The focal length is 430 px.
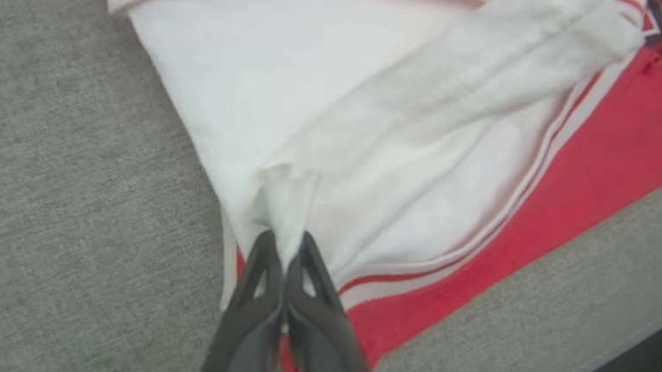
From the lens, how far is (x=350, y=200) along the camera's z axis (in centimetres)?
12.6

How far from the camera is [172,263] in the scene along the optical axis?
12.2 centimetres

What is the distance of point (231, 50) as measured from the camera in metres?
0.127

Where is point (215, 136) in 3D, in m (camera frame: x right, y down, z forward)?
(-0.034, -0.015, 0.121)

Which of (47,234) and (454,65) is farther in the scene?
(454,65)

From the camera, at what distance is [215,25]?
4.95 inches

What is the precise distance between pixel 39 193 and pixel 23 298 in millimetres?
31

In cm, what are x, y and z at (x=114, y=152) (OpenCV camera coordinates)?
(-6.4, -1.1, 12.0)

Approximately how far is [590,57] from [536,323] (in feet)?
0.308

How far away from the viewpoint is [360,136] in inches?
5.09

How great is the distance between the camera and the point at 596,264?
173mm

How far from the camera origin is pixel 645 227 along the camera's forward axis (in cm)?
18.1

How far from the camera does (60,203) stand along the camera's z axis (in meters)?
0.114

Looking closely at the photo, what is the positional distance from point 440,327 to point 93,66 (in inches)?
5.53

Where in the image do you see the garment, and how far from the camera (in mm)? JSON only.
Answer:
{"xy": [409, 115], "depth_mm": 135}

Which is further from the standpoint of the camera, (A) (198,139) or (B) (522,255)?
(B) (522,255)

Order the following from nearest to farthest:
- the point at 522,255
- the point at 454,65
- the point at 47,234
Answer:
the point at 47,234
the point at 454,65
the point at 522,255

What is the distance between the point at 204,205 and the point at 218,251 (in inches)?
0.58
